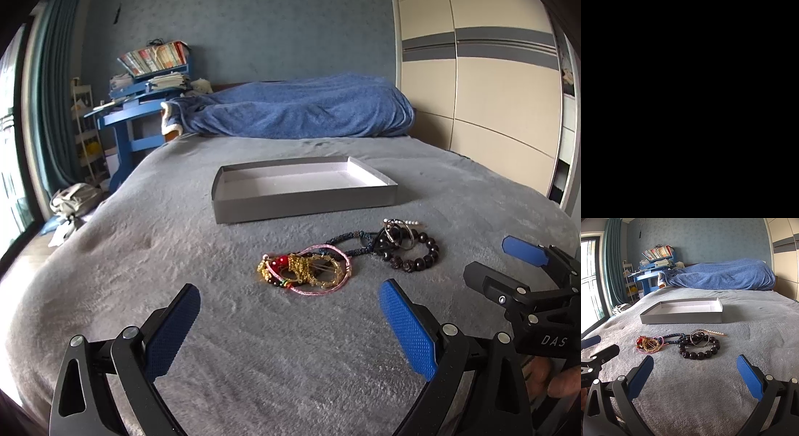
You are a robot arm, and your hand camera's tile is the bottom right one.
The spot at (717,375) appears at a camera distance of 5.9 in.
The estimated depth of the spot at (723,375) from the camera is 5.8 in.
The spot at (778,326) has a depth from the camera of 9.7 in.
Along the camera's viewing axis, the spot at (775,365) is 5.3 in out.
The camera is separated from the spot at (700,320) by 12.5 in.
